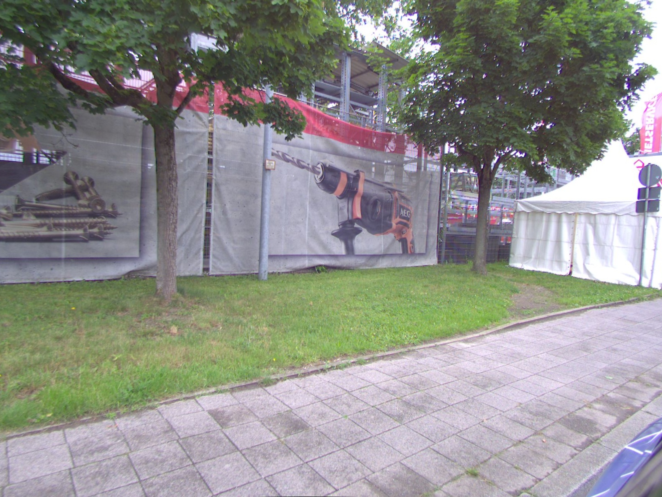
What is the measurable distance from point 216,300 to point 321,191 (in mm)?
5025

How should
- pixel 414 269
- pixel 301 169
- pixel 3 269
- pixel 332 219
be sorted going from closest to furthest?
pixel 3 269, pixel 301 169, pixel 332 219, pixel 414 269

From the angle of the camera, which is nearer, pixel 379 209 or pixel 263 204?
pixel 263 204

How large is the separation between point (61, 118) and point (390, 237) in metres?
9.18

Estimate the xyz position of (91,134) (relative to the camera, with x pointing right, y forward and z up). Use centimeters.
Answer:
(-428, 709, 196)

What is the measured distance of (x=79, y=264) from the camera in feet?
23.4

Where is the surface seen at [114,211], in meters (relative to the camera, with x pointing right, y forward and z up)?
(-4.03, 7.44, 0.67)

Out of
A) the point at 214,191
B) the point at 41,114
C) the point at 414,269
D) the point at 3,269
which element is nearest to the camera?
the point at 41,114

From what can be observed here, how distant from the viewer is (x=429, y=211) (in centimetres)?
1329

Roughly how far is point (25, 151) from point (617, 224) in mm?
14572

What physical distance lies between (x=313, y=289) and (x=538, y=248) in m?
9.65

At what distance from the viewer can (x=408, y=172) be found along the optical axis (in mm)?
12515

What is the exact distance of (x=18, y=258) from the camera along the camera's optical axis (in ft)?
21.5

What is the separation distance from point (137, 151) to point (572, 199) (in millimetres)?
12591

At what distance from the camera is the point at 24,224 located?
6548mm

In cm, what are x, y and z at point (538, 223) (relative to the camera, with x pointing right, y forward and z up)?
(690, 1415, 80)

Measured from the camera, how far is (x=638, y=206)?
39.4 ft

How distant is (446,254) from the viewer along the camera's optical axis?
1434 cm

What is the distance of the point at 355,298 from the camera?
7.30m

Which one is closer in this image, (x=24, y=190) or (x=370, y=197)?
(x=24, y=190)

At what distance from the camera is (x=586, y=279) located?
12.0 metres

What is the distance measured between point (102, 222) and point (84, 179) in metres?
0.78

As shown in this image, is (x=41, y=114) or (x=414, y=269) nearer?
(x=41, y=114)
